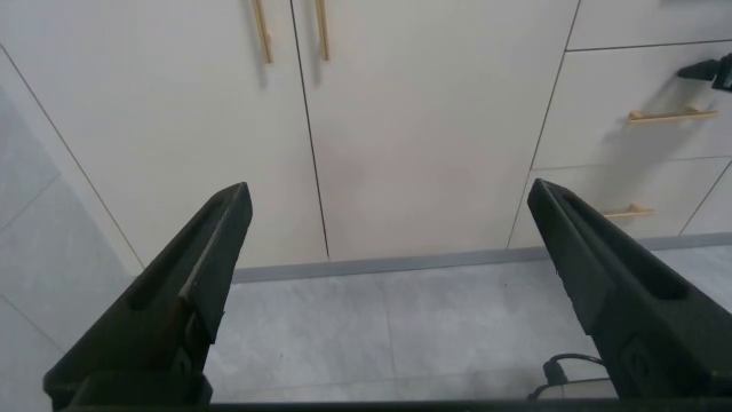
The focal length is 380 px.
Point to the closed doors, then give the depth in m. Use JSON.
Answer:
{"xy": [434, 126], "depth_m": 0.642}

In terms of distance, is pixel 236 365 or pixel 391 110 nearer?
pixel 391 110

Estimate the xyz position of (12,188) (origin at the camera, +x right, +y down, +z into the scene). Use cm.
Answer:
(-52.1, -3.1, 54.1)

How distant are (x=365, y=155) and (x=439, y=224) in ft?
0.816

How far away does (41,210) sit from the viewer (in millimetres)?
590

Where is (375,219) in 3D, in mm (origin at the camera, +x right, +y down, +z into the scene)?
(22, 20, 780)

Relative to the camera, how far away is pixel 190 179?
26.29 inches

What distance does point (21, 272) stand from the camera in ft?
1.805

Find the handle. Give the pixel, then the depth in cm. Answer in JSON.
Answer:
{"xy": [671, 116], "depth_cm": 66.7}

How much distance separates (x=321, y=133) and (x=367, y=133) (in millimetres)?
78

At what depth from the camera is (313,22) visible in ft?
1.687

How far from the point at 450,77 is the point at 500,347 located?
58.0 centimetres

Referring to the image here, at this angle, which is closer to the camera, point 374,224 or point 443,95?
point 443,95

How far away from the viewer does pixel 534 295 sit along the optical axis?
2.917ft

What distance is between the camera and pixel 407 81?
1.918 ft

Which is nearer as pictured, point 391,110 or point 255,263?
point 391,110

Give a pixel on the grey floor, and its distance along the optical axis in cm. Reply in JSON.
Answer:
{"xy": [379, 322], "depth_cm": 86.9}

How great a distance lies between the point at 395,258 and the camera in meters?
0.872

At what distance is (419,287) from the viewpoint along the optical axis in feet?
3.034

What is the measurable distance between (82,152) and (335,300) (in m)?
0.591
